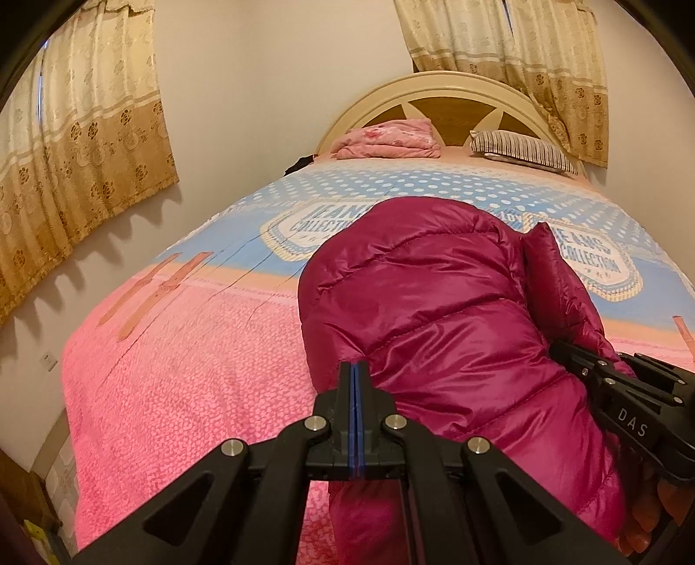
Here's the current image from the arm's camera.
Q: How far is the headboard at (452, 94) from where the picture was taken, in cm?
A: 121.9 cm
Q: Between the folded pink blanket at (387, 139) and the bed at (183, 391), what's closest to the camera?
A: the bed
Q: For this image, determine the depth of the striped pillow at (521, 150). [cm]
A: 104.7 cm
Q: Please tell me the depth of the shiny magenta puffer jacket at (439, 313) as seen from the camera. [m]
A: 0.139 m
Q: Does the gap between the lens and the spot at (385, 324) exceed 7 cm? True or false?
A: true
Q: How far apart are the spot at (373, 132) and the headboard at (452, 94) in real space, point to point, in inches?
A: 25.7 in
